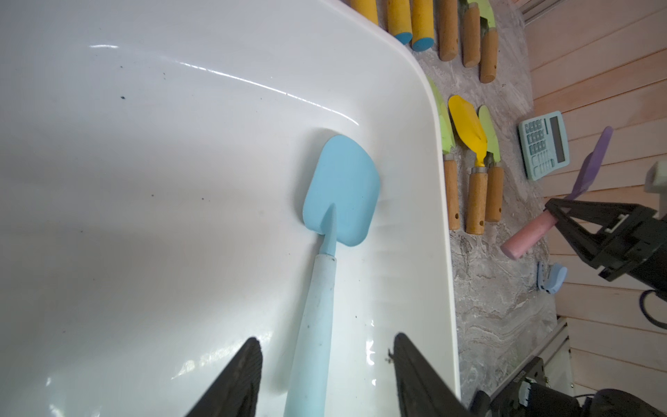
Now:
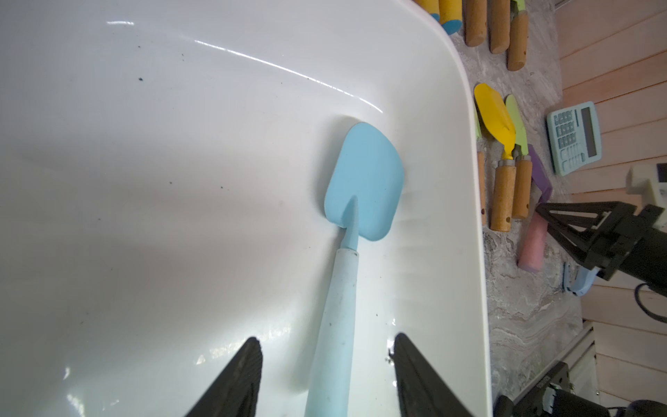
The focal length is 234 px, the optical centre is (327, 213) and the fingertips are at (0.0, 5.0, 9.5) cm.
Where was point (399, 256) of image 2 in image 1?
[376, 260]
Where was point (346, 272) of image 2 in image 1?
[324, 276]
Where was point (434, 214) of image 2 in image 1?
[407, 220]
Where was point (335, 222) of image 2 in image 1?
[314, 229]
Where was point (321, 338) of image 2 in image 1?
[300, 340]
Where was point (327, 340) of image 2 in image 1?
[305, 341]
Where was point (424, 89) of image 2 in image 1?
[395, 104]
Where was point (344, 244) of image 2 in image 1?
[322, 250]
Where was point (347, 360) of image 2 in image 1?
[324, 360]
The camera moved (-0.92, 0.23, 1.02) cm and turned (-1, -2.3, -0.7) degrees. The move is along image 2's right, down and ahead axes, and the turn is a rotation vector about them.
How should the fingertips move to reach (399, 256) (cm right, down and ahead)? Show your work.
Match in image 1: (376, 260)
Lens distortion: small
Corrected for the turn = (376, 260) rotated by (1, 2.3, 0.7) degrees = (385, 257)
Disparity in x = 385 - 399 = -14 px
Pixels from centre = 385 - 327 = 58 px
Depth = (focal length × move right - pixels from centre × move ahead) / disparity = (234 × (-0.92) - 58 × 1.02) / (-14) = (-215.28 - 59.16) / (-14) = -274.44 / (-14) = 19.6 cm
Right of the camera ≈ 6.0 cm
Down from the camera ≈ 3.4 cm
From the fingertips = (right, down, depth) - fingertips = (6.0, 3.4, 19.6) - (0.0, 5.0, 9.5) = (6.0, -1.6, 10.1) cm
Between the fingers? no
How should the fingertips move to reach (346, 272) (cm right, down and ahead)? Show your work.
Match in image 1: (324, 276)
Lens distortion: small
Corrected for the turn = (324, 276) rotated by (1, 2.3, 0.7) degrees = (333, 272)
Disparity in x = 333 - 346 = -13 px
Pixels from centre = 333 - 327 = 6 px
Depth = (focal length × move right - pixels from centre × move ahead) / disparity = (234 × (-0.92) - 6 × 1.02) / (-13) = (-215.28 - 6.12) / (-13) = -221.4 / (-13) = 17.0 cm
Right of the camera ≈ 1.4 cm
Down from the camera ≈ 4.0 cm
From the fingertips = (right, down, depth) - fingertips = (1.4, 4.0, 17.0) - (0.0, 5.0, 9.5) = (1.4, -1.0, 7.5) cm
Between the fingers? no
